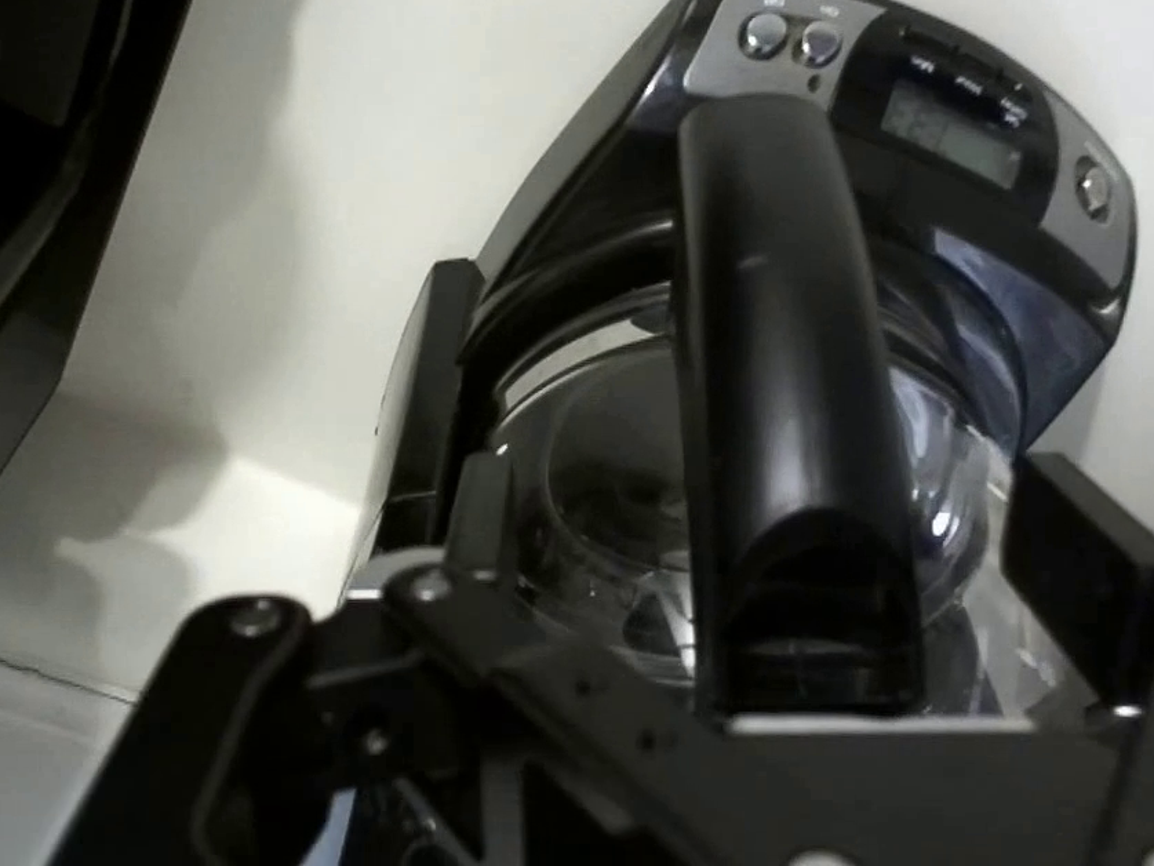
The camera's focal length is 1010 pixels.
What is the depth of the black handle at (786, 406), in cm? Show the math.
Physical span ≈ 3.2 cm
Edge pixels: (683, 413), (892, 399)
Apparent span = √((892 − 683)² + (413 − 399)²) = 209 px
Distance = focal length × physical span ÷ apparent span = 1010 × 3.2 ÷ 209 = 15.5 cm
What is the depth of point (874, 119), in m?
0.239
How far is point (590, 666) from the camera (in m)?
0.095
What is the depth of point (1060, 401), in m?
0.287
